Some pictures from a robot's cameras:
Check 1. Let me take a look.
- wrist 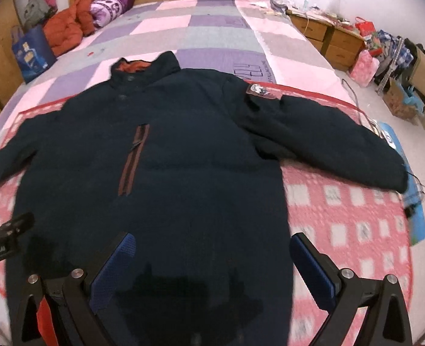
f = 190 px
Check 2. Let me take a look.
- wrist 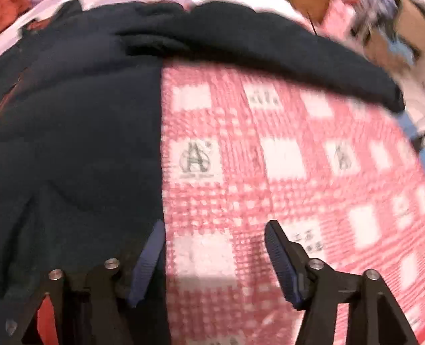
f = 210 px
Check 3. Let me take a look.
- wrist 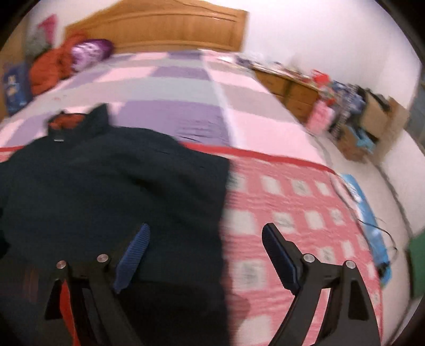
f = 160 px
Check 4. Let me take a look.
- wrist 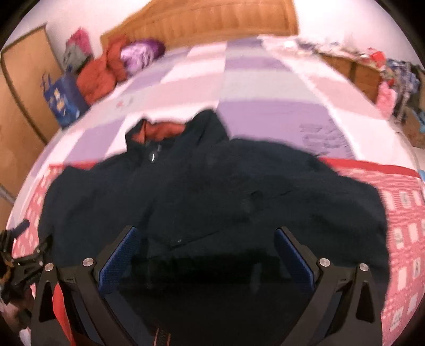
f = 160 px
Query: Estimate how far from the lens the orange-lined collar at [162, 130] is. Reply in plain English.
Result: The distance from the camera to the orange-lined collar at [162, 130] is 13.4 inches.
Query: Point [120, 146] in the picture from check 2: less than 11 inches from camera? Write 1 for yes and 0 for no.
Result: 1
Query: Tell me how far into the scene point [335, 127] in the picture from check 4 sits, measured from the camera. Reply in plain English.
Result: The depth of point [335, 127] in the picture from check 4 is 11.9 inches.
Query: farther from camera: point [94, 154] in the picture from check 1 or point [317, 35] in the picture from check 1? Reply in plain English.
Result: Of the pair point [94, 154] in the picture from check 1 and point [317, 35] in the picture from check 1, the one farther out is point [317, 35] in the picture from check 1.
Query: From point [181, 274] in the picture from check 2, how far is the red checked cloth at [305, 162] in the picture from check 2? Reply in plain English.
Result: The straight-line distance between point [181, 274] in the picture from check 2 and the red checked cloth at [305, 162] in the picture from check 2 is 5.6 inches.
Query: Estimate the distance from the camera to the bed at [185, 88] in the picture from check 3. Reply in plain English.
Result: Seen from the camera, the bed at [185, 88] in the picture from check 3 lies at a depth of 22.3 inches.
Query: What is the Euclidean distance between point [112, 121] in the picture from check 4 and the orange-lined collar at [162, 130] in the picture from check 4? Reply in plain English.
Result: Taking depth into account, point [112, 121] in the picture from check 4 and the orange-lined collar at [162, 130] in the picture from check 4 are 14.5 inches apart.
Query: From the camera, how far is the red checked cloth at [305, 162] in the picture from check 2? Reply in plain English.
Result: Along the camera's viewing axis, the red checked cloth at [305, 162] in the picture from check 2 is 6.9 inches out.
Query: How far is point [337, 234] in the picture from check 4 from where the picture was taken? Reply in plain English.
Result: The distance between the lens and point [337, 234] in the picture from check 4 is 4.6 inches.
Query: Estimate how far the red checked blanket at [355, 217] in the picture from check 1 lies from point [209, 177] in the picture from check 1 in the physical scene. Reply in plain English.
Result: Between point [209, 177] in the picture from check 1 and the red checked blanket at [355, 217] in the picture from check 1, the distance is 12.2 inches.
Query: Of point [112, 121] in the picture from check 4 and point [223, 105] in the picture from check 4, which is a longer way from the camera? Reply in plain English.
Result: Of point [112, 121] in the picture from check 4 and point [223, 105] in the picture from check 4, the one sitting further away is point [112, 121] in the picture from check 4.
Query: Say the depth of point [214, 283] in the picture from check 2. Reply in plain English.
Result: Point [214, 283] in the picture from check 2 sits 4.8 inches from the camera.
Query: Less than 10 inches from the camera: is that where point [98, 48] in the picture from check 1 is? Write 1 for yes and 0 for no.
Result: 0
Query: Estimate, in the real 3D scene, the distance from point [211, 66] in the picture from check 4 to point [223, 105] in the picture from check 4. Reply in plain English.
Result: Between point [211, 66] in the picture from check 4 and point [223, 105] in the picture from check 4, the distance is 18.4 inches.
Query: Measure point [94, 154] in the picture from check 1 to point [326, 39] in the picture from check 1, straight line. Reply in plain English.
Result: The distance of point [94, 154] in the picture from check 1 from point [326, 39] in the picture from check 1 is about 80.4 inches.
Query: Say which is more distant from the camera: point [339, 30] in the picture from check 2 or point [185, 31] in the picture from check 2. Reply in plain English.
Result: Seen from the camera, of point [339, 30] in the picture from check 2 and point [185, 31] in the picture from check 2 the further one is point [339, 30] in the picture from check 2.
